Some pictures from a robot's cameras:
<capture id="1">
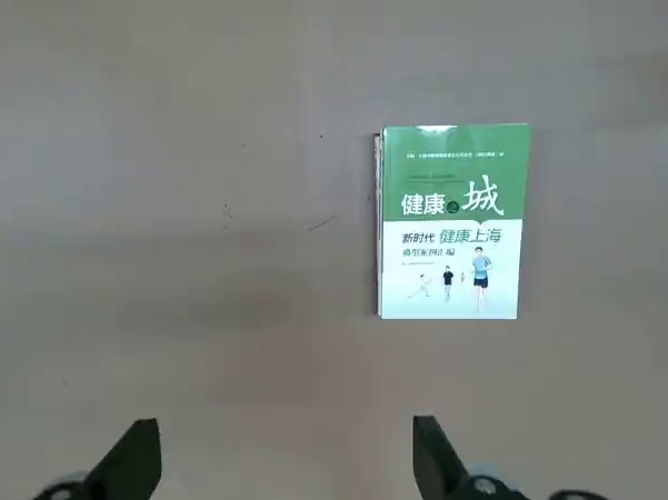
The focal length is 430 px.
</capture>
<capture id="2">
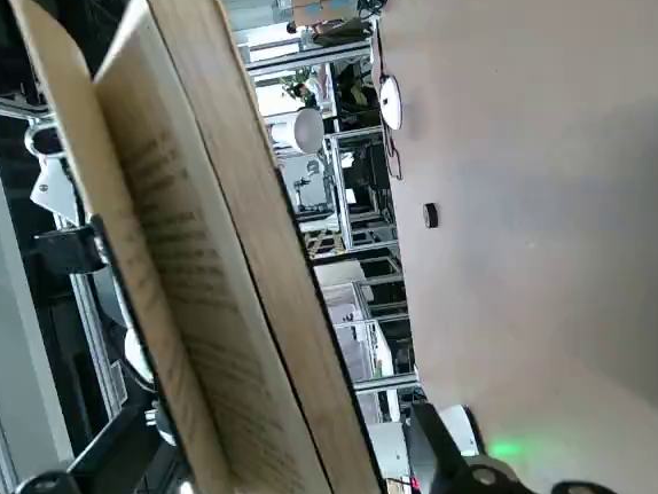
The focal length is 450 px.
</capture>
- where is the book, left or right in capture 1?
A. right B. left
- A. right
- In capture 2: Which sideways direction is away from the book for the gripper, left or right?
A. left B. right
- B. right
